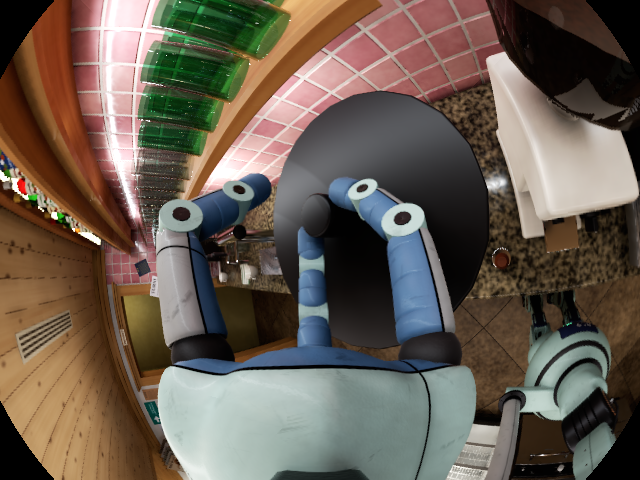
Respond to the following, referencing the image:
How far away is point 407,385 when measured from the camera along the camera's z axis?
2.9cm

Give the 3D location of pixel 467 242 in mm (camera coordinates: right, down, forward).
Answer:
(73, 1, 90)

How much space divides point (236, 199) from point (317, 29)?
16.8cm

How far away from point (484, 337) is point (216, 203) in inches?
68.49

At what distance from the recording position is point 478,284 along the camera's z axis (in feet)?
1.520

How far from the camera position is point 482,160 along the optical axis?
17.28 inches

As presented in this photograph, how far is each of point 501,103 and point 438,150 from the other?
313 millimetres

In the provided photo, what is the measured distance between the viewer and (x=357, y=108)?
134 mm

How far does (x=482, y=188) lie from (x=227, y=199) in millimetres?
120

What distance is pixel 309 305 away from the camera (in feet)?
0.411

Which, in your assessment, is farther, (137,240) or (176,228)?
(137,240)

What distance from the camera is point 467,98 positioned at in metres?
0.435

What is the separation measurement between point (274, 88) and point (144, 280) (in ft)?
7.423

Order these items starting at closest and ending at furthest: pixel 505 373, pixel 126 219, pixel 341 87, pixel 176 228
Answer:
pixel 176 228
pixel 341 87
pixel 505 373
pixel 126 219

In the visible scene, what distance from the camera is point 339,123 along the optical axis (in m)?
0.148

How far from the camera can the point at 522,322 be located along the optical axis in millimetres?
909

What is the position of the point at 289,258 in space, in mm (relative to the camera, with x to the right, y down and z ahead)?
(-28, 17, 199)

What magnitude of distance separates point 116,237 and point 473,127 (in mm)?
1820

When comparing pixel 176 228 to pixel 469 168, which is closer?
pixel 176 228

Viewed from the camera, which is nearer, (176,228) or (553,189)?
(176,228)

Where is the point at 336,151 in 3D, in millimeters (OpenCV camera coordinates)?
(12, -66, 152)

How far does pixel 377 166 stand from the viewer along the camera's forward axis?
0.417ft

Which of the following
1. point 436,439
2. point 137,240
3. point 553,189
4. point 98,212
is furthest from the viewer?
point 137,240
